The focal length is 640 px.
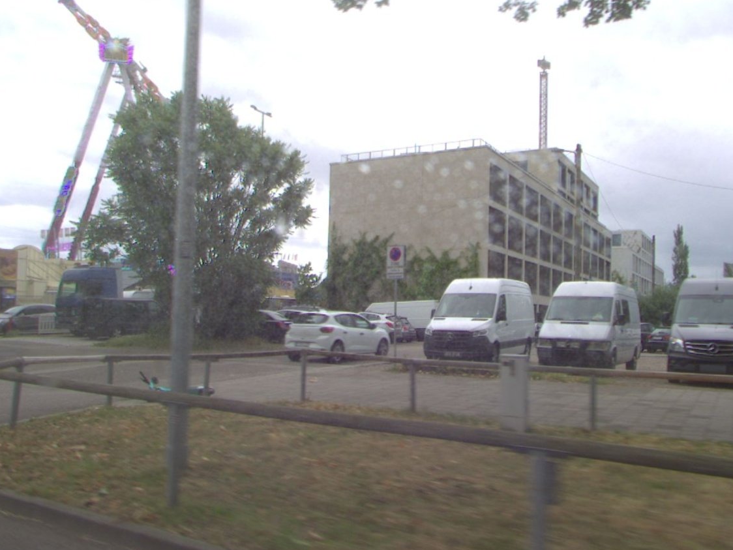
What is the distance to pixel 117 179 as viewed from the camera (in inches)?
981

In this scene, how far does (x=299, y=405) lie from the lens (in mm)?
9736

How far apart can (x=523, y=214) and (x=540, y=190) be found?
6.07 m

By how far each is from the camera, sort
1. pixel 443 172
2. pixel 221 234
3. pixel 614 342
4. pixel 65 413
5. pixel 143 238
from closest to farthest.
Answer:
pixel 65 413 < pixel 614 342 < pixel 143 238 < pixel 221 234 < pixel 443 172

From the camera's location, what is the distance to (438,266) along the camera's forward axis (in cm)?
5047

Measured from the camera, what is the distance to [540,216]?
62.7 meters

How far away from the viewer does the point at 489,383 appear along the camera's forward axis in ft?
45.2

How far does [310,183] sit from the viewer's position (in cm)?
2591

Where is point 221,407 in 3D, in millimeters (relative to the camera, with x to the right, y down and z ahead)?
(-2123, 1866, 9373)

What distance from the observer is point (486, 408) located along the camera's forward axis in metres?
10.0

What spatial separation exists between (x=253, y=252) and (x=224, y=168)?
11.1 feet

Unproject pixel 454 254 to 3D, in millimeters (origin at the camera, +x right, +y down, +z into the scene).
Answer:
(6951, -1552, 50168)

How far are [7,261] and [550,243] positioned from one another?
4840cm

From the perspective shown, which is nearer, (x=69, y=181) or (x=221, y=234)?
(x=221, y=234)

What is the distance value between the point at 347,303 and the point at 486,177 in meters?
15.5

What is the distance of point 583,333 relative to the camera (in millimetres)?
15884

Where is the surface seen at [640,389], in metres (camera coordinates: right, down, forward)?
(5.60, 2.25, 12.97)

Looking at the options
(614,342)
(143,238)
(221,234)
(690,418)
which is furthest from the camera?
(221,234)

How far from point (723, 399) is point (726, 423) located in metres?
3.09

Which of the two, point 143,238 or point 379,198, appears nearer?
point 143,238

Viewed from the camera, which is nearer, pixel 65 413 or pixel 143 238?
pixel 65 413

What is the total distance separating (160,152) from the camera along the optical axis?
2294 cm

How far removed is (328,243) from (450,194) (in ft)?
39.2
